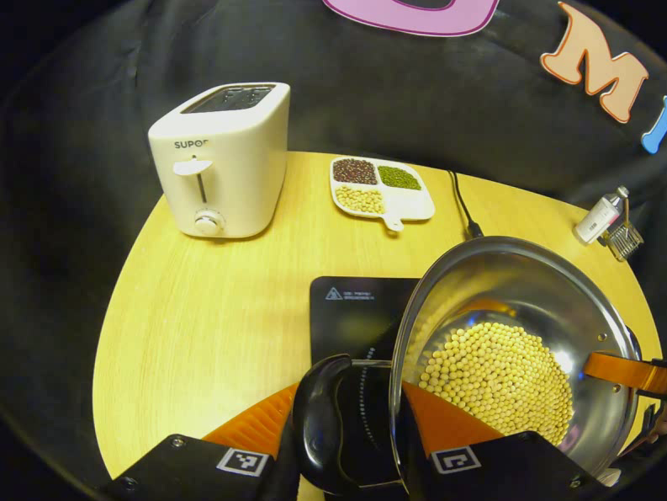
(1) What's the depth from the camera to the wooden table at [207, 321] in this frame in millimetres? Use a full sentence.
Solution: Seen from the camera, the wooden table at [207, 321] lies at a depth of 235 millimeters.
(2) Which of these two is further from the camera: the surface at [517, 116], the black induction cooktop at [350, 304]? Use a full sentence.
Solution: Of the surface at [517, 116] and the black induction cooktop at [350, 304], the one with the larger depth is the surface at [517, 116].
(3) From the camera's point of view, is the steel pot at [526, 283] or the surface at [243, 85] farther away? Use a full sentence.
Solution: When the surface at [243, 85] and the steel pot at [526, 283] are compared by camera distance, the farther is the surface at [243, 85].
